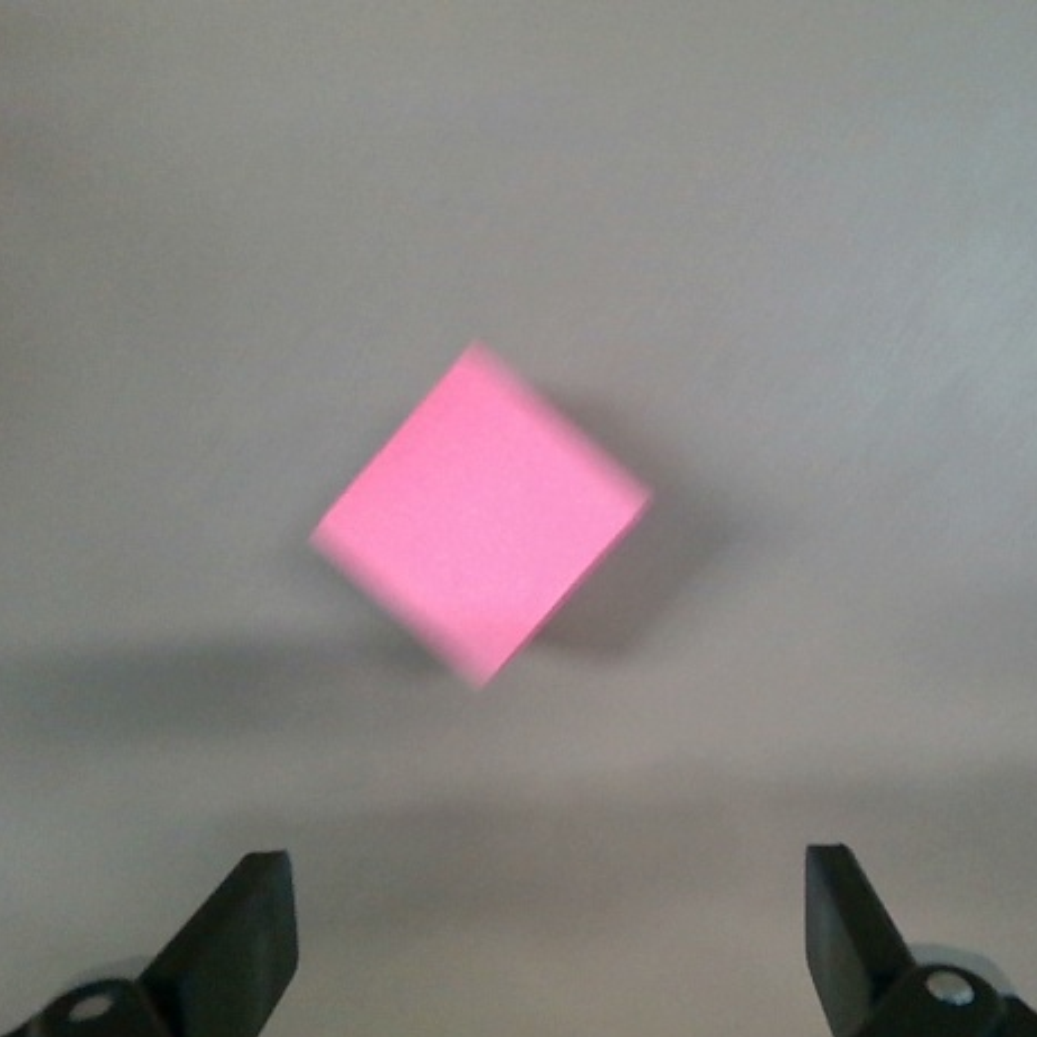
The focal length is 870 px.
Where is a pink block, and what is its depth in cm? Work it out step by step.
Position in the image: (488, 506)
Edge pixels: (391, 439), (566, 593)
Size in pixels = √((566 − 391)² + (593 − 439)²) = 233 px
Real size ≈ 5.9 cm
Distance from the camera = focal length × real size ÷ size in pixels = 870 × 5.9 ÷ 233 = 22.0 cm
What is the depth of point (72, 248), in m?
0.280
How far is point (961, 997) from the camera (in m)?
0.100
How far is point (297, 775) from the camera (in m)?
0.287
